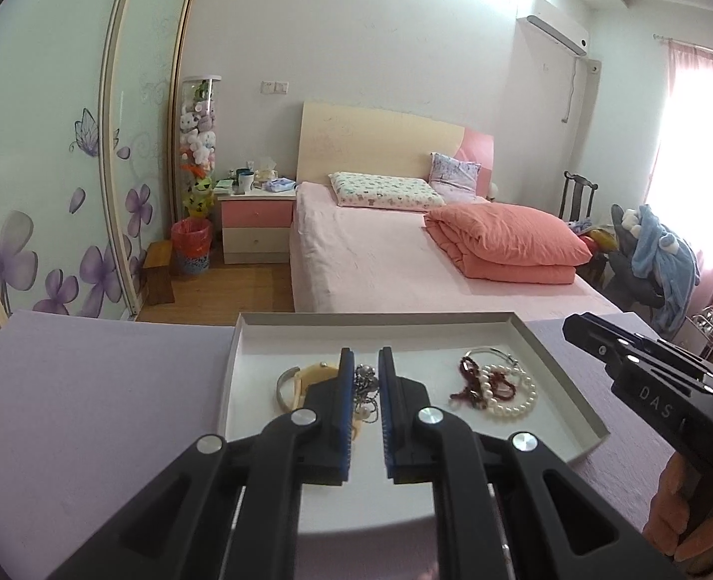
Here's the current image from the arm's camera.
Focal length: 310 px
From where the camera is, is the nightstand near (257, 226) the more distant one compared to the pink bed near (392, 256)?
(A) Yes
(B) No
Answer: A
